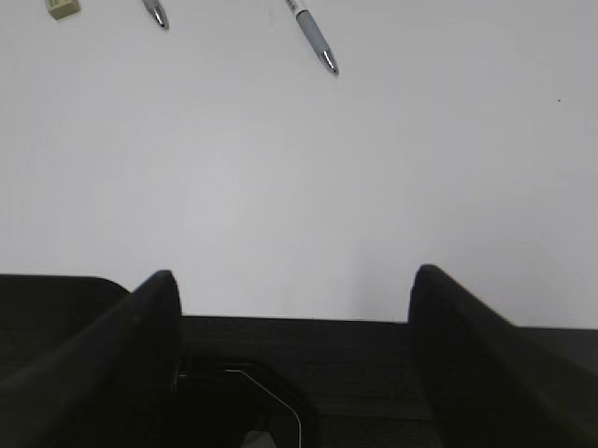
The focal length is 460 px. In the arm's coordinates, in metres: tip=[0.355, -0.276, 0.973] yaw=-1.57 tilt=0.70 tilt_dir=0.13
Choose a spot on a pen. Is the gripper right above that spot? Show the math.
Pen: at (308, 25)
Where the gripper would land: (322, 320)
Error right in the image ≈ -0.005 m
Error up in the image ≈ 0.217 m
Image right, in the arm's axes = (cos(yaw), sin(yaw)) = (cos(-1.57), sin(-1.57)) = (0.001, -1.000)
Image up, in the arm's axes = (-sin(yaw), cos(yaw)) = (1.000, 0.001)
Move = error right × image right + error up × image up = -0.005 × (0.001, -1.000) + 0.217 × (1.000, 0.001) = (0.217, 0.005) m
Goal = tip + move = (0.355, -0.276) + (0.217, 0.005) = (0.572, -0.271) m
Length of the move = √(0.217² + 0.005²) = 0.217 m
Lined up (within 0.02 m)? 0.217 ≥ 0.02, so no
